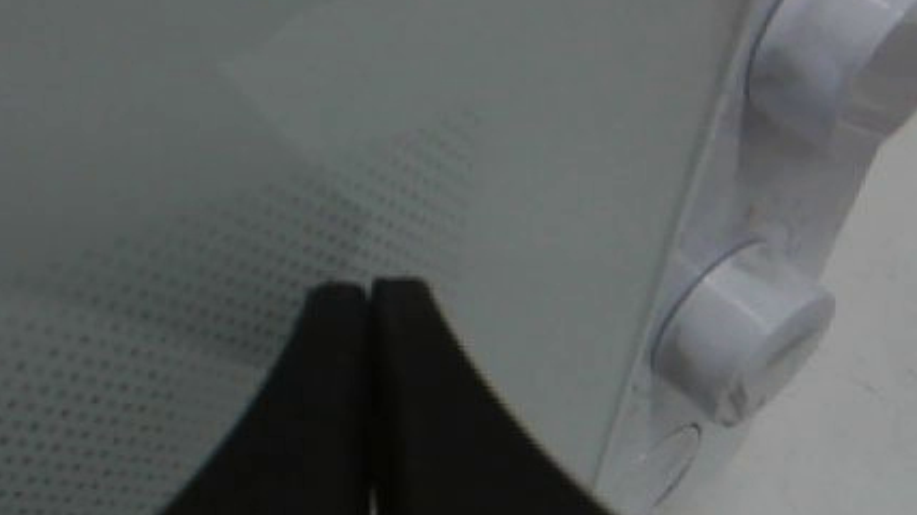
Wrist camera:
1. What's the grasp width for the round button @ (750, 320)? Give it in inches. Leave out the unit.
1.3
